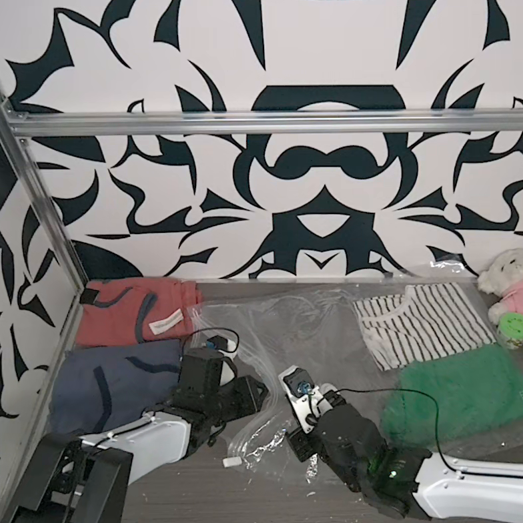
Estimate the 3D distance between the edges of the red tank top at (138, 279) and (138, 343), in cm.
17.7
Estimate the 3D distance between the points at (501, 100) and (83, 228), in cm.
90.7
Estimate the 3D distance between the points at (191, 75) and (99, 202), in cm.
36.2
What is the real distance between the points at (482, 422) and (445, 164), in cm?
52.4
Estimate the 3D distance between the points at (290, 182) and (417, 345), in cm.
43.8
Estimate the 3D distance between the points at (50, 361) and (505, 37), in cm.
110.5
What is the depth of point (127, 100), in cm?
92.0
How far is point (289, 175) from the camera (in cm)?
104.8
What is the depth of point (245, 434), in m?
0.798
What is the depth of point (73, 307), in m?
1.241
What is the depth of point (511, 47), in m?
0.853
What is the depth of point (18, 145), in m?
0.951
